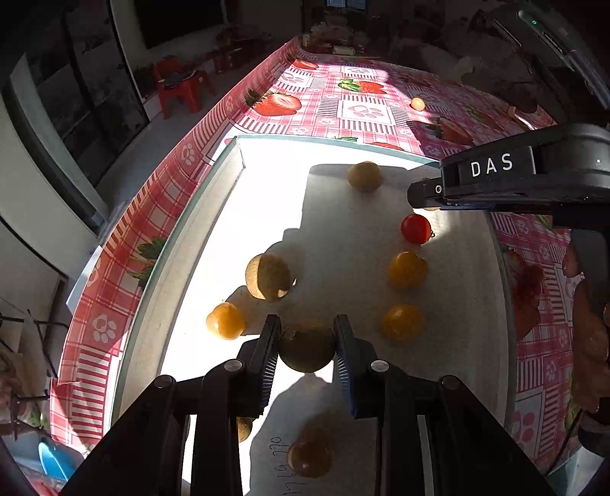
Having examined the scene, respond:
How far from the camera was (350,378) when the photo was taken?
0.071 meters

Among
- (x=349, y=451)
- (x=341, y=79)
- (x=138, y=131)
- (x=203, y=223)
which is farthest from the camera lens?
(x=138, y=131)

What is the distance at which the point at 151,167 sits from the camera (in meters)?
1.106

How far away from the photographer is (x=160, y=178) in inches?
5.46

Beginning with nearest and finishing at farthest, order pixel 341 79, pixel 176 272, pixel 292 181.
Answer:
1. pixel 176 272
2. pixel 292 181
3. pixel 341 79

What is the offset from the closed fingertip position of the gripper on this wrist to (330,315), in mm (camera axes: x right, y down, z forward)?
(14, -4, 1)

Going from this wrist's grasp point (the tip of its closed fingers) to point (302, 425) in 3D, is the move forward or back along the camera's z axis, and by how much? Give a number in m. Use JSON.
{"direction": "back", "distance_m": 0.030}

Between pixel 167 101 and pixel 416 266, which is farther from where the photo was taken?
pixel 167 101

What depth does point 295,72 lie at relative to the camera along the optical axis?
340 mm

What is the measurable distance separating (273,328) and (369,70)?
0.547m

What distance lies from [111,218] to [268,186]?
126.0 cm

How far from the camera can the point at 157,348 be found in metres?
0.115

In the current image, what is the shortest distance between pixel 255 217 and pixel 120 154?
1867 millimetres

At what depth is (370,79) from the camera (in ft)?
1.125

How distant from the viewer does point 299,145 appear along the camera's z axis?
0.170 meters

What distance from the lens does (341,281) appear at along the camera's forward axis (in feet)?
0.465

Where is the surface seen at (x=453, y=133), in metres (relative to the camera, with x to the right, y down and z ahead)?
(0.202, -0.177, 0.245)

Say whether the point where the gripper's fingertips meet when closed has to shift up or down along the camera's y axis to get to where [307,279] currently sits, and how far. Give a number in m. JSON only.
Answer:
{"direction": "up", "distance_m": 0.024}

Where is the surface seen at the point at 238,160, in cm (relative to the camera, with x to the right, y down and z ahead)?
(-5.9, -8.7, 18.5)

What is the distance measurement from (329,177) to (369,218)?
51mm

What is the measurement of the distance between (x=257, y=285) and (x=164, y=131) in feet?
6.165

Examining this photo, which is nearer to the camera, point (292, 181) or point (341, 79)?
point (292, 181)

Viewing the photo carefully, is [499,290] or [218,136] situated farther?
[218,136]

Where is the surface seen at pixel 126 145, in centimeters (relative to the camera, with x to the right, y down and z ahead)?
(-136.2, -86.3, 121.7)

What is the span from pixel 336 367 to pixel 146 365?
4.30 inches

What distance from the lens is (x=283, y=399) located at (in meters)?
0.108

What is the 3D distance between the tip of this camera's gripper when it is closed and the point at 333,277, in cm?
3.2
